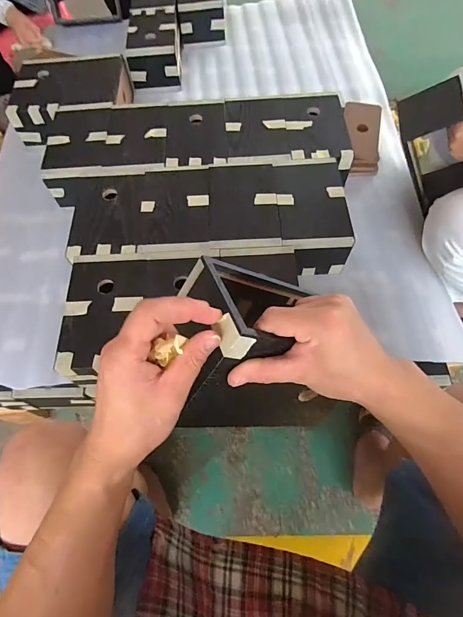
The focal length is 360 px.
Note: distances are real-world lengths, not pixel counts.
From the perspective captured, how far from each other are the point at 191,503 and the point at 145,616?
18.98 inches

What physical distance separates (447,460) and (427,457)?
15mm

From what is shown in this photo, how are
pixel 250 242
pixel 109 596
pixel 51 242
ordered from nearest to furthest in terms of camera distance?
pixel 109 596 < pixel 250 242 < pixel 51 242

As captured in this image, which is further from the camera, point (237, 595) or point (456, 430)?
point (237, 595)

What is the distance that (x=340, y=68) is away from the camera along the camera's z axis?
3.701 feet

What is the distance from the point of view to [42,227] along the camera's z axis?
31.84 inches

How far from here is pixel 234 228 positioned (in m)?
0.688

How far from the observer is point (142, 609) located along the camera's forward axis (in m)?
0.349

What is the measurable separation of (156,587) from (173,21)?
4.494ft

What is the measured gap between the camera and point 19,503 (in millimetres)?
343

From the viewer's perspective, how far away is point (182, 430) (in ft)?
2.859

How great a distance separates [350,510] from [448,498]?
56.8cm

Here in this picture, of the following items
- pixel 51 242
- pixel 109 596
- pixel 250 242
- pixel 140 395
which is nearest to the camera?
pixel 140 395

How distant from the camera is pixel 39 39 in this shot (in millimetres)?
1193

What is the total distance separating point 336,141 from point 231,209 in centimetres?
29.7

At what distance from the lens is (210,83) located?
1.106 m

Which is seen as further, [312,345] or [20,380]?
[20,380]

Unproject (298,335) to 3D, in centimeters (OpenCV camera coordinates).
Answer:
(5.5, 2.2, 29.4)

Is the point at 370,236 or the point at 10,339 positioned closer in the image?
the point at 10,339

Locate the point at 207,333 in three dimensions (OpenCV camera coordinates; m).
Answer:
(-0.020, 0.021, 0.300)

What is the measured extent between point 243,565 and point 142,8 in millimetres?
1436

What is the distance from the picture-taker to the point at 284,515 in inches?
31.57

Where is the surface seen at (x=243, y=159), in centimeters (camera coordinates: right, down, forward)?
(2.6, -32.1, 76.9)
